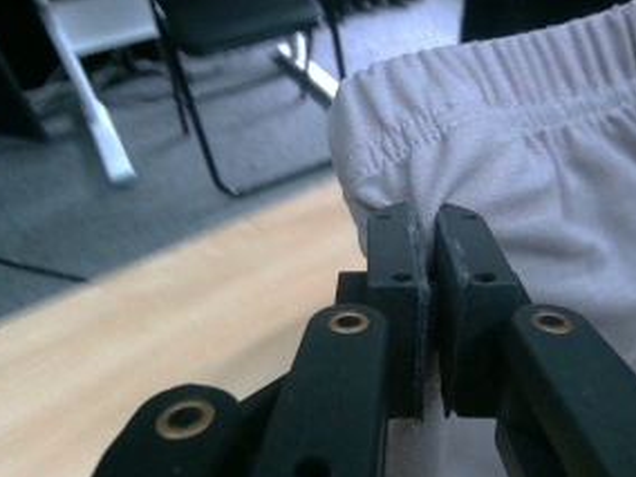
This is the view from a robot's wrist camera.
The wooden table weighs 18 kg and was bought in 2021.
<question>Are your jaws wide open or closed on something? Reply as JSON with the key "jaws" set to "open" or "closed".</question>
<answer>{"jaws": "closed"}</answer>
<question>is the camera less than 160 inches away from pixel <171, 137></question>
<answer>yep</answer>
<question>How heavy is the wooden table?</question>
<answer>18 kg</answer>
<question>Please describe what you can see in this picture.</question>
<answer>A black gripper is pinching a pale grey garment with a gathered edge above a light wooden surface, with a chair on a grey carpet behind.</answer>
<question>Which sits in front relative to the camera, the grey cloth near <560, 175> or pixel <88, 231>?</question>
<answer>grey cloth near <560, 175></answer>
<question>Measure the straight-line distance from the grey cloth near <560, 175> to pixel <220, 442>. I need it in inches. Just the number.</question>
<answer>4.9</answer>
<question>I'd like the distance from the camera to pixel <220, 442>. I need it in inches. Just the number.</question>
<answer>2.2</answer>
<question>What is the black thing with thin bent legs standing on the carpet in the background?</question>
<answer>It is a chair.</answer>
